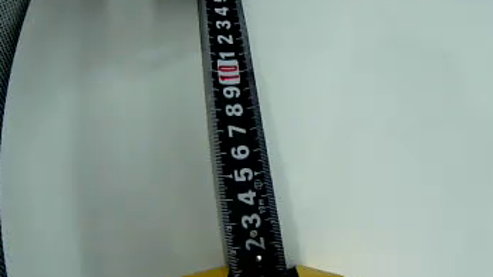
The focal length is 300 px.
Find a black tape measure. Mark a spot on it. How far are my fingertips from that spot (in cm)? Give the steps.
Where the fingertips would meet: pixel (274, 264), depth ≈ 12.5 cm
Black tape measure: pixel (250, 224), depth ≈ 11.7 cm
Forward = object depth - fingertip depth = 11.7 - 12.5 = -0.8 cm
Right of the fingertips ≈ -1.0 cm
Down from the fingertips ≈ -2.3 cm
Total distance = sqrt(forward^2 + right^2 + down^2) = sqrt((-0.8)^2 + (-1.0)^2 + (-2.3)^2) = 2.6 cm
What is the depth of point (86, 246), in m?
0.135
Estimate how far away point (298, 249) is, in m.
0.130
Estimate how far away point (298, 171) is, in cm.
14.0
